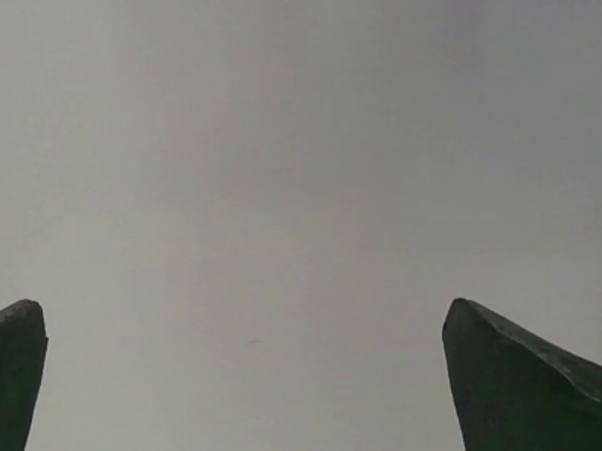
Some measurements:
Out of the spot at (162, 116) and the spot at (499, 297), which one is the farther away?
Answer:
The spot at (162, 116)
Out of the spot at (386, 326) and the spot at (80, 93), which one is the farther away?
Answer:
The spot at (80, 93)
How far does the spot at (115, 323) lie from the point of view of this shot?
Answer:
28.0 cm
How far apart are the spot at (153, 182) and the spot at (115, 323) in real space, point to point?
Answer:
6.4 cm
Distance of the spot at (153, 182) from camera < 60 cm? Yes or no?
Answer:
Yes
